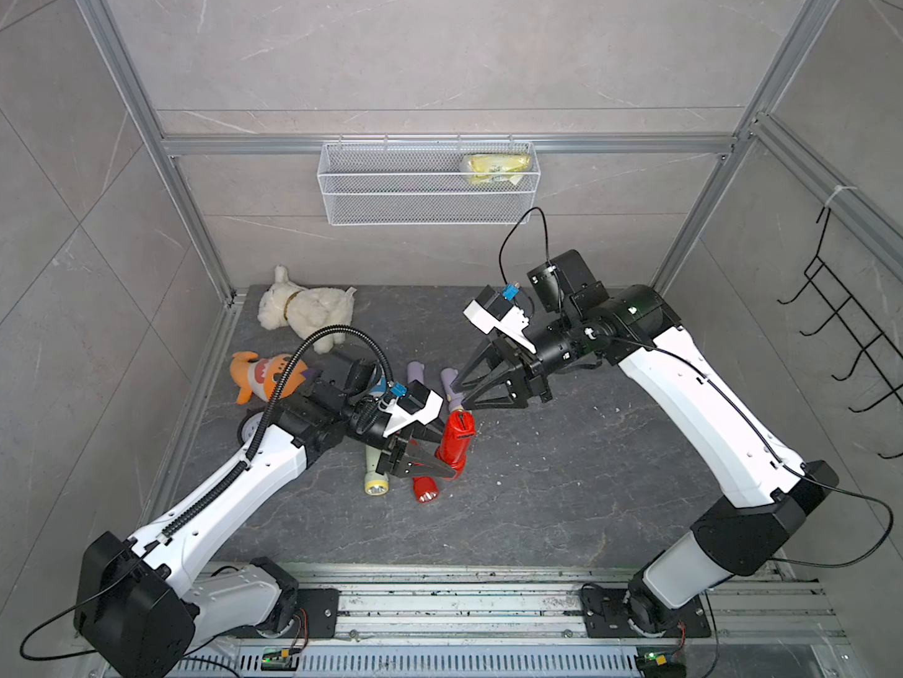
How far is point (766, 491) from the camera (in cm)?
41.4
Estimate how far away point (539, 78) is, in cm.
84.7
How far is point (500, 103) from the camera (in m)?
0.88
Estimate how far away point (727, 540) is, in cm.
45.6
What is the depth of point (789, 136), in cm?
81.9
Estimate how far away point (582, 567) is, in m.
0.80
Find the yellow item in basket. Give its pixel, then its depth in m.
(486, 167), 0.864 m
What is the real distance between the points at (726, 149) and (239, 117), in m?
1.00
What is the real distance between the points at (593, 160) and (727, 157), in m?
0.27
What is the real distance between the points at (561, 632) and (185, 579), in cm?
62.1
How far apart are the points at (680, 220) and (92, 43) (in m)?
1.26
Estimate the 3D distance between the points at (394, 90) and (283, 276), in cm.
54.4
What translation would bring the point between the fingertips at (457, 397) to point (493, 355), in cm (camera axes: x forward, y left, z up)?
1.2, -4.6, 5.3
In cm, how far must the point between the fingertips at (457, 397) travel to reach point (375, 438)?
12.9
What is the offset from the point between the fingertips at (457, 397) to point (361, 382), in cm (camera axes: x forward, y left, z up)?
3.6, 12.6, 1.5
